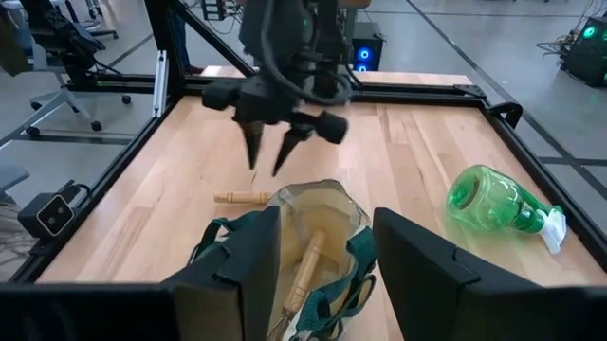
To line the gripper up with the bottle at column 491, row 205, it needs to move 23.7 centimeters to the right.
The wooden tool handle at column 224, row 197 lies ahead of the gripper tips, along the gripper axis, by 32.0 centimeters.
The approach-axis offset between the TCP and the bottle at column 491, row 205 is 26.6 centimeters.
The side-to-side move that centers the gripper on the wooden tool handle at column 224, row 197 is 12.9 centimeters to the left.
